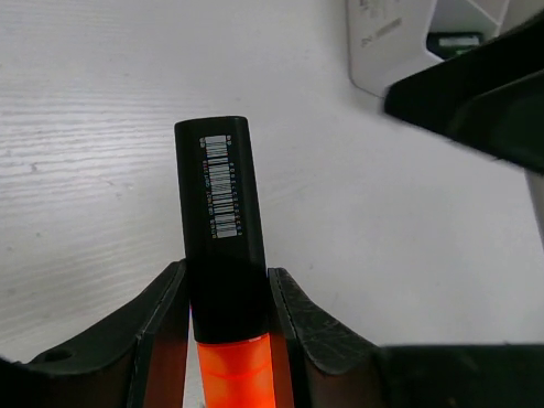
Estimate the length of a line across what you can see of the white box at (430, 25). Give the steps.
Actual span ≈ 13.0 cm
Edges: (348, 25), (500, 25)
Apparent span = 500 − 348 = 152 px
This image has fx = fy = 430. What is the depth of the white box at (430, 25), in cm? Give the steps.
Depth = focal length × actual span / apparent span = 430 × 13.0 / 152 = 36.8 cm
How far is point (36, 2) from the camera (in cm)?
22.8
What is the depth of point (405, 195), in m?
0.407
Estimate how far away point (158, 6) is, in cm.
27.3
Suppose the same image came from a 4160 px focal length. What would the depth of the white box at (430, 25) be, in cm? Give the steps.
Depth = focal length × actual span / apparent span = 4160 × 13.0 / 152 = 355.8 cm
